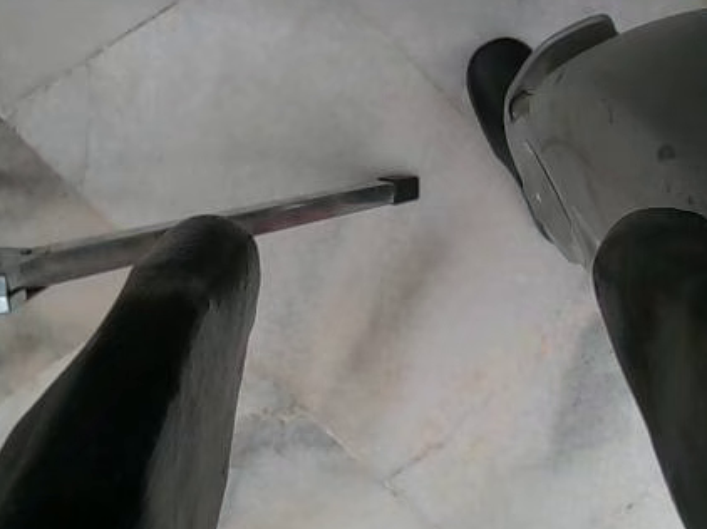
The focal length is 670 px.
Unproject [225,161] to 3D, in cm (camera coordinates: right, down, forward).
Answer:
(-12.0, -9.7, 62.7)

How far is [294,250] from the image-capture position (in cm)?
64.3

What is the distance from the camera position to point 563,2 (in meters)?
0.548

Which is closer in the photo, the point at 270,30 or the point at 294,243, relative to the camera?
the point at 270,30

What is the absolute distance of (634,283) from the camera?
86 millimetres

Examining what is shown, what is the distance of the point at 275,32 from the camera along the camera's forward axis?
587 millimetres

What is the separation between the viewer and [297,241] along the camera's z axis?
0.640m

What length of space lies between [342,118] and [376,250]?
0.419 feet

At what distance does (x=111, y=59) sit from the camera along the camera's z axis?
612 millimetres

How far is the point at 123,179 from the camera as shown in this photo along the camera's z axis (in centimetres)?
64.5

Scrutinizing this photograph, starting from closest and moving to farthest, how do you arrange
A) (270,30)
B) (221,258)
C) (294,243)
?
(221,258), (270,30), (294,243)

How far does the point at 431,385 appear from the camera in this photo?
662 millimetres

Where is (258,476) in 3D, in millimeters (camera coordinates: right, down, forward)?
(-99, 222, 720)

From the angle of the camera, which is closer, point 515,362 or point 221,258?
point 221,258

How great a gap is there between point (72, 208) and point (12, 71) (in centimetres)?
14.0

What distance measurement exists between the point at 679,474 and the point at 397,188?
1.709ft

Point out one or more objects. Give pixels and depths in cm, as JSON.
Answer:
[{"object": "marble floor", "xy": [262, 35], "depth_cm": 58.9}]

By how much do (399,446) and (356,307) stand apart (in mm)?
154
